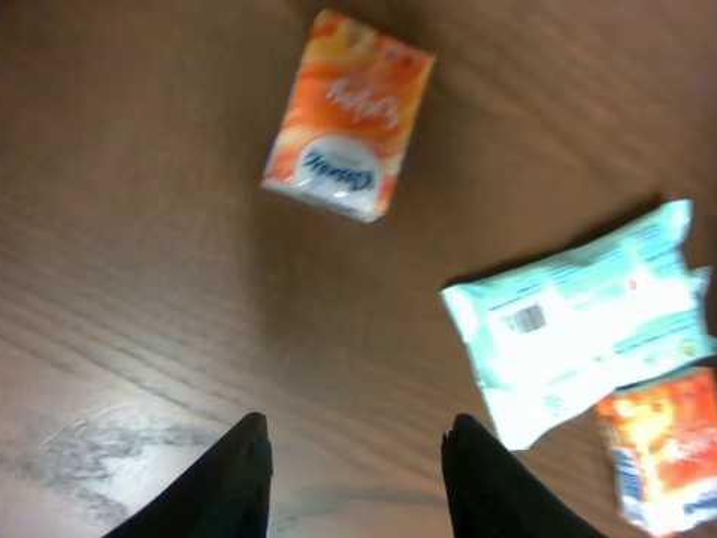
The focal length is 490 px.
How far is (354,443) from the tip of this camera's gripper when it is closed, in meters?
0.141

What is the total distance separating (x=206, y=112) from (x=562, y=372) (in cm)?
20.3

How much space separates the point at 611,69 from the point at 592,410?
183mm

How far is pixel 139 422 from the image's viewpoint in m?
0.207

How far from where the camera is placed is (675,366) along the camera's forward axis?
0.778 feet

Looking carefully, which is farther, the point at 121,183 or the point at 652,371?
the point at 652,371

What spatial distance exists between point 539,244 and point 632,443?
0.104 metres

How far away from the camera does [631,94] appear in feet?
0.870

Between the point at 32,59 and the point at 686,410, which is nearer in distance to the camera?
the point at 32,59

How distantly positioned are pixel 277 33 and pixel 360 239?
10.2 cm

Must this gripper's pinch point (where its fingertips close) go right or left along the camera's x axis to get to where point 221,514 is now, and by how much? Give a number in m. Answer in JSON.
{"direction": "left", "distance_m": 0.018}

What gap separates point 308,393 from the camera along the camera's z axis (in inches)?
8.79

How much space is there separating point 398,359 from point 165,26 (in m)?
0.183

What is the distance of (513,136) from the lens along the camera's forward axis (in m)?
0.248

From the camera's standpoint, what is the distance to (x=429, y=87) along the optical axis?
0.238 metres

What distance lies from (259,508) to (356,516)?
0.155 meters

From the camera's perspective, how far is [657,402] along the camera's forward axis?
23.4 cm

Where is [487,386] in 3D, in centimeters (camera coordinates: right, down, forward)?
(6.1, 5.6, 23.0)

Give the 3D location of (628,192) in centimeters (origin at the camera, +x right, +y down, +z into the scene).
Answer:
(14.6, -4.2, 26.4)

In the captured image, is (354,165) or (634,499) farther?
(634,499)

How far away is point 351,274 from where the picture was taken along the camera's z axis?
0.228 meters

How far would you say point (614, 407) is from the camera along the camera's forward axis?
0.237 m

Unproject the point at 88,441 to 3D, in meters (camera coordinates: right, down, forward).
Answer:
(-0.114, 0.073, 0.202)

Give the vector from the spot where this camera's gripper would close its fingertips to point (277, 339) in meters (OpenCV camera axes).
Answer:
(-0.035, -0.002, 0.125)

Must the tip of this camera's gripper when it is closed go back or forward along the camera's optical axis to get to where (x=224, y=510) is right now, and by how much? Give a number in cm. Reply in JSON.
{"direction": "back", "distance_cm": 2.4}
